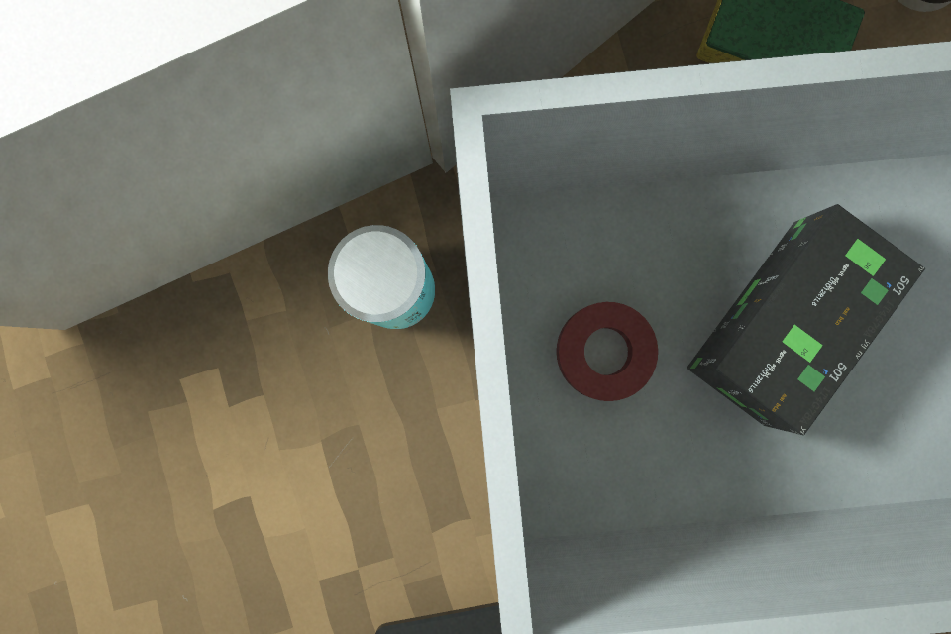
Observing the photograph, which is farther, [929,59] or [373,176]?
[373,176]

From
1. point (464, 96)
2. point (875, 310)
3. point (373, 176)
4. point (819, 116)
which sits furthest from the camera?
point (373, 176)

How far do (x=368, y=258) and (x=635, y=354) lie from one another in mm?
205

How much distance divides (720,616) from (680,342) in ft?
0.802

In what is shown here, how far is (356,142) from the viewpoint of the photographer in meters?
0.495

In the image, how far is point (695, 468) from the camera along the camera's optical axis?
61.5cm

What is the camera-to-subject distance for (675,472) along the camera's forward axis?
615 mm

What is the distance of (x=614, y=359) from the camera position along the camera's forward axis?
0.618m

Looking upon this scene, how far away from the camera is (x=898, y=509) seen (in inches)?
23.39

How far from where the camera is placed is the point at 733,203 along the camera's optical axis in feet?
2.045

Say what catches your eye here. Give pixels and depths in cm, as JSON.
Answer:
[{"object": "can", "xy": [380, 277], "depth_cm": 48.9}, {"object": "sponge", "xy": [779, 29], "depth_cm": 59.8}]

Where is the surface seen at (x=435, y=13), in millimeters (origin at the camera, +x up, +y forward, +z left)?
(115, 343, 15)

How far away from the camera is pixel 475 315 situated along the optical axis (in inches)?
15.84

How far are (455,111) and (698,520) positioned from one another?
0.349 m

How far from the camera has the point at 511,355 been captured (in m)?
0.618

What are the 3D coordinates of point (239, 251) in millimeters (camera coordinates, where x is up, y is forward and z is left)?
(45, 624, 162)

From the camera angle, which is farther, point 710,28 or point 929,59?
point 710,28

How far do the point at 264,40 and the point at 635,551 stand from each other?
37.2 centimetres
